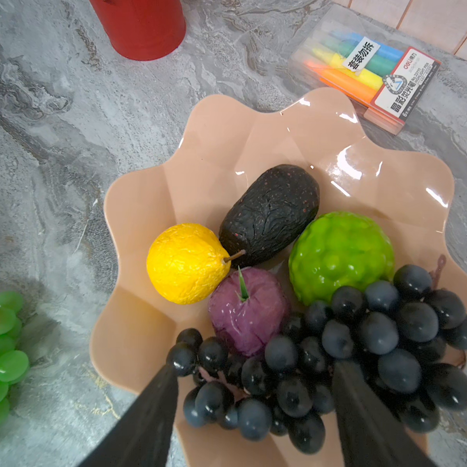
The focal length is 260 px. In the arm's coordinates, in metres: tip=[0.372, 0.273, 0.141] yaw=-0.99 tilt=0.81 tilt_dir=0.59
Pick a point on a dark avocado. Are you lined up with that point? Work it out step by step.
Dark avocado: at (270, 216)
Spot straight below the gripper: (251, 360)
Gap right in the picture: about 0.013 m
Gap up in the picture: about 0.086 m
Picture right, in the arm's axes = (cos(yaw), sin(yaw)) = (cos(-0.99), sin(-0.99)) = (0.549, -0.836)
Picture up, in the arm's axes = (-sin(yaw), cos(yaw)) = (0.836, 0.549)
Move = gap right * picture right + gap up * picture up = 0.013 * (0.549, -0.836) + 0.086 * (0.836, 0.549) = (0.079, 0.036) m
Goal = tip + move = (0.372, 0.273) + (0.079, 0.036) = (0.451, 0.309) m
Distance to move = sqrt(0.079^2 + 0.036^2) = 0.087 m
Lined up (within 0.02 m)? 0.087 >= 0.02, so no
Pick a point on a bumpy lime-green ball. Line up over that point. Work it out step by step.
Bumpy lime-green ball: at (343, 250)
Spot straight below the gripper: (251, 360)
Gap right in the picture: about 0.055 m
Gap up in the picture: about 0.057 m
Picture right, in the arm's axes = (cos(yaw), sin(yaw)) = (cos(-0.99), sin(-0.99)) = (0.549, -0.836)
Picture up, in the arm's axes = (-sin(yaw), cos(yaw)) = (0.836, 0.549)
Move = gap right * picture right + gap up * picture up = 0.055 * (0.549, -0.836) + 0.057 * (0.836, 0.549) = (0.078, -0.015) m
Goal = tip + move = (0.372, 0.273) + (0.078, -0.015) = (0.450, 0.258) m
Distance to move = sqrt(0.078^2 + (-0.015)^2) = 0.079 m
Lined up already (within 0.02 m)? 0.079 >= 0.02, so no
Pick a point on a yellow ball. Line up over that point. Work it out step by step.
Yellow ball: at (187, 268)
Spot straight below the gripper: (251, 360)
Gap right in the picture: about -0.039 m
Gap up in the picture: about 0.048 m
Picture right, in the arm's axes = (cos(yaw), sin(yaw)) = (cos(-0.99), sin(-0.99)) = (0.549, -0.836)
Picture up, in the arm's axes = (-sin(yaw), cos(yaw)) = (0.836, 0.549)
Move = gap right * picture right + gap up * picture up = -0.039 * (0.549, -0.836) + 0.048 * (0.836, 0.549) = (0.019, 0.059) m
Goal = tip + move = (0.372, 0.273) + (0.019, 0.059) = (0.391, 0.332) m
Distance to move = sqrt(0.019^2 + 0.059^2) = 0.062 m
Lined up already (within 0.02 m)? 0.062 >= 0.02, so no
